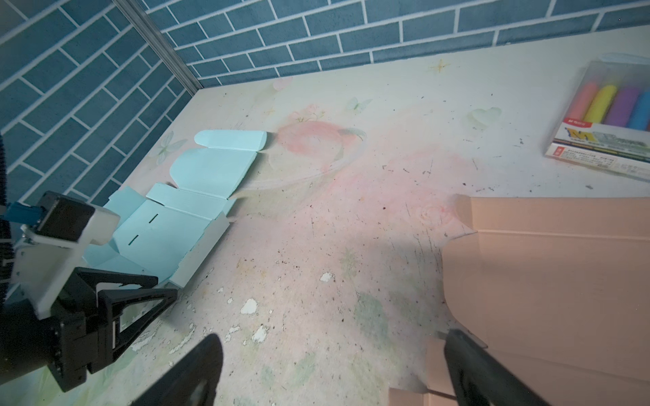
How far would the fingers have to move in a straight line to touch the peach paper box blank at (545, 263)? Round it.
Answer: Approximately 22 centimetres
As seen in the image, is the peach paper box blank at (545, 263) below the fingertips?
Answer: No
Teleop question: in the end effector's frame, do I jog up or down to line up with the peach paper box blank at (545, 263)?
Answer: Down
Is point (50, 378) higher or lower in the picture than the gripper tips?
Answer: Lower
